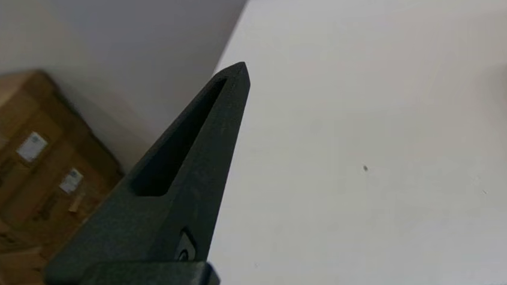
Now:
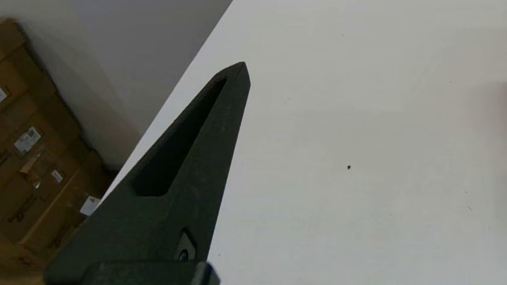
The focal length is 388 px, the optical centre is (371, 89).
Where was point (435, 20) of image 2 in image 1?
[433, 13]
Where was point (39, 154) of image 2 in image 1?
[84, 193]
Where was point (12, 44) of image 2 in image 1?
[44, 93]
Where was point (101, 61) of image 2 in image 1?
[125, 97]
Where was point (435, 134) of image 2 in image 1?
[445, 125]
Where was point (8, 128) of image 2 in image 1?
[52, 172]
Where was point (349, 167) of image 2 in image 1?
[365, 168]
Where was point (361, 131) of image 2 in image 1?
[373, 132]
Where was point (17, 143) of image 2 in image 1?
[62, 185]
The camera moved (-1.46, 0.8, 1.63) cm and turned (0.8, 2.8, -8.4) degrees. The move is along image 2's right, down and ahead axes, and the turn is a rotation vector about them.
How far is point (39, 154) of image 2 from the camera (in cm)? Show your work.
Match in image 1: (84, 193)
Lens distortion: small
With the camera's turn undone = (84, 193) rotated by (-0.8, -2.8, 8.4) degrees = (39, 157)
Disparity in y = 157 - 154 = 3 px, too small to triangulate
Depth ≈ 96.1 cm
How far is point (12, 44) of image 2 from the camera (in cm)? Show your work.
Match in image 1: (44, 93)
Lens distortion: small
With the camera's turn undone = (44, 93) rotated by (-0.8, -2.8, 8.4) degrees = (13, 47)
Disparity in y = 47 - 44 = 3 px, too small to triangulate
Depth ≈ 87.0 cm
